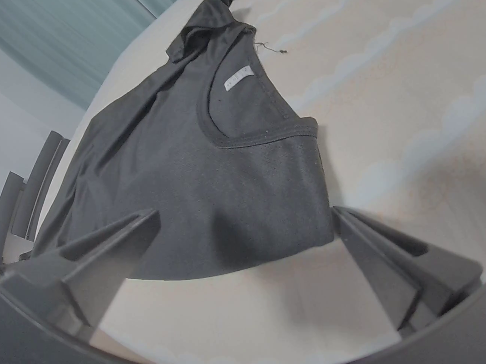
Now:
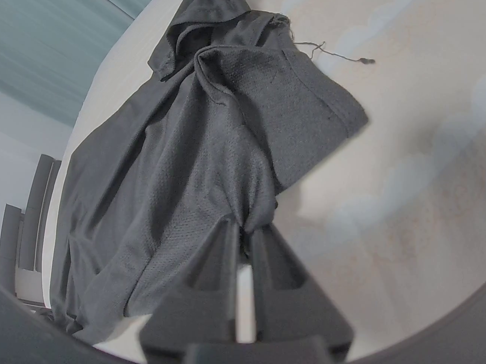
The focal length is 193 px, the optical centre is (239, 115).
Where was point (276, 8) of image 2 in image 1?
[252, 22]
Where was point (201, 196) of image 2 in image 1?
[183, 122]
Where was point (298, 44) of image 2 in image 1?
[255, 44]
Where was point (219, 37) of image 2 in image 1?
[214, 38]
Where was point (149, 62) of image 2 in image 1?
[167, 51]
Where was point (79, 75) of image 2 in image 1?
[98, 61]
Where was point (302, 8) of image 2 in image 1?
[266, 22]
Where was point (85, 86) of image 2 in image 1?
[103, 72]
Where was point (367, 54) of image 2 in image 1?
[286, 49]
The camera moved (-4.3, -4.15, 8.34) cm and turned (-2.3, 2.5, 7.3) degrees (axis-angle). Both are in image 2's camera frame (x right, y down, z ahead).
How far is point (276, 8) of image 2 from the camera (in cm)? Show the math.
In image 1: (252, 22)
Lens distortion: too large to triangulate
Depth ≈ 16.1 cm
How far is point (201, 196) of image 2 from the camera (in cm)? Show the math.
In image 1: (183, 122)
Lens distortion: small
Corrected for the turn = (183, 122) rotated by (2.3, -2.5, -7.3) degrees = (175, 122)
Shift in y = 122 - 196 = -74 px
Pixels from centre = 122 - 115 = 7 px
Depth = (focal length × move down - pixels from centre × move ahead) / shift = (193 × (-4.15) - 7 × 8.34) / (-74) = (-800.95 - 58.38) / (-74) = -859.33 / (-74) = 11.6 cm
